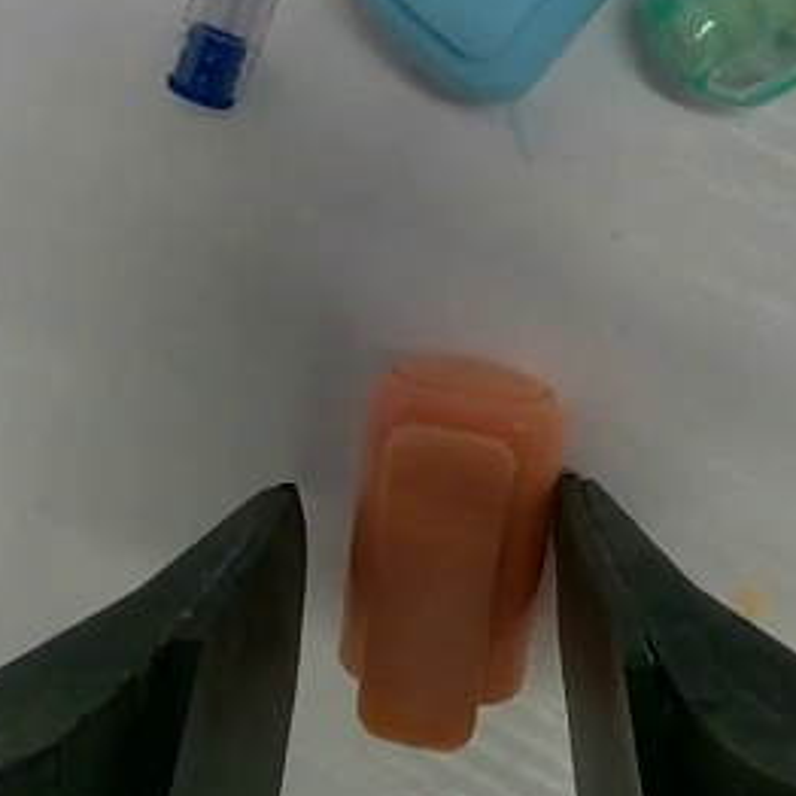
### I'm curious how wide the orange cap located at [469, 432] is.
Approx. 2.2 centimeters.

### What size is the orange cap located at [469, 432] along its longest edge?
Approx. 4.9 centimeters.

